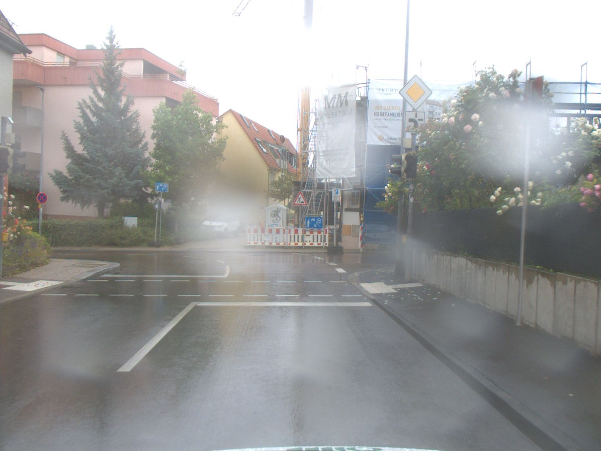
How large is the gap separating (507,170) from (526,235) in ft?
11.2

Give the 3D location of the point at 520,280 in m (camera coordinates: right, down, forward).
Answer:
(3.12, 0.75, 8.61)

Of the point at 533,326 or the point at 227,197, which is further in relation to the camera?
the point at 227,197

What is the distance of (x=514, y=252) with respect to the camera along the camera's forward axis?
29.7 feet

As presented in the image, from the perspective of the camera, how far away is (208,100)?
163 feet

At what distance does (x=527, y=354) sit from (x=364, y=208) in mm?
22846

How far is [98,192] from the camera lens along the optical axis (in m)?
34.3

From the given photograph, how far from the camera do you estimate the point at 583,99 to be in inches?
1139

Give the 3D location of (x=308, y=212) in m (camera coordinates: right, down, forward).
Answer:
(0.46, -0.66, 33.96)

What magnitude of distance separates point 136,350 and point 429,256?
26.9ft

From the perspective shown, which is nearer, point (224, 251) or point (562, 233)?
point (562, 233)

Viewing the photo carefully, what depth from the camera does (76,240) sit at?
108 feet

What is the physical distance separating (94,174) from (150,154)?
341cm

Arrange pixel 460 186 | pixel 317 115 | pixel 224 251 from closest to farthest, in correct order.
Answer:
pixel 460 186 → pixel 224 251 → pixel 317 115

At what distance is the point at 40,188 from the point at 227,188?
20.7 metres

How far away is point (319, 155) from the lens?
3240 cm

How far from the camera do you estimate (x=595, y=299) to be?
6600 millimetres

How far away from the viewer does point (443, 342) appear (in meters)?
7.38

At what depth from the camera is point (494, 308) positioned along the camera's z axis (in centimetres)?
966

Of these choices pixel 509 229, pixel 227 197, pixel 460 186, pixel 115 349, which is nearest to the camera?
pixel 115 349

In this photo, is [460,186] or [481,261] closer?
[481,261]

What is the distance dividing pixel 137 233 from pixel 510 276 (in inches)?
1040

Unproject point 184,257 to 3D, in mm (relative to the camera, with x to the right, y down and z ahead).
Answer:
(-6337, 1677, 33103)
